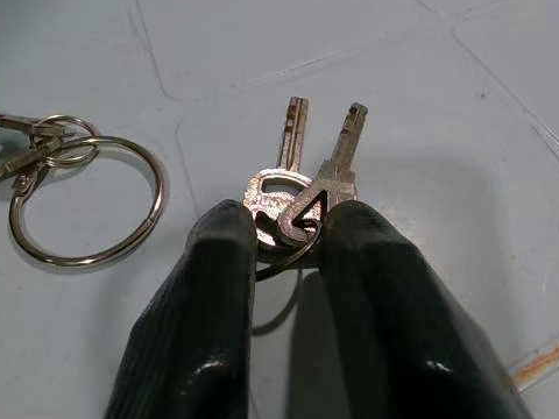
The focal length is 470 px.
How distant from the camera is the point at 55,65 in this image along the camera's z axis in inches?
5.93

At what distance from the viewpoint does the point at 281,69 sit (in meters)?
0.151

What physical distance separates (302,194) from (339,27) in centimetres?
7.7

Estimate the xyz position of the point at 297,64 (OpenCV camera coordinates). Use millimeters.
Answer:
(6, -47, 153)

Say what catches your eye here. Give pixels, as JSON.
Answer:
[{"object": "big ring", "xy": [156, 207]}]

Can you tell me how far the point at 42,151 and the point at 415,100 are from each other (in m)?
0.108

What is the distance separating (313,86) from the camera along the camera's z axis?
0.147 metres

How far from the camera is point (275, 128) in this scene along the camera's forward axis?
13.6 cm

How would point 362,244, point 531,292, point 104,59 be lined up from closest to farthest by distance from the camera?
point 362,244 → point 531,292 → point 104,59

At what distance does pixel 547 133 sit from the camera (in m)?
0.140

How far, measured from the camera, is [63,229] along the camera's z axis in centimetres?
11.6

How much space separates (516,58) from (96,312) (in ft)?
0.486

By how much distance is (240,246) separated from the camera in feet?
0.254

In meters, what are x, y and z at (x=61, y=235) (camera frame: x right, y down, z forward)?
(-0.054, 0.006, 0.115)

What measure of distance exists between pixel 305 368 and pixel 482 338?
4.0 centimetres

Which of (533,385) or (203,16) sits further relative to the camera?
(203,16)

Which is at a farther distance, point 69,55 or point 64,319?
point 69,55

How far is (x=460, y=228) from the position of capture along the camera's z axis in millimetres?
121
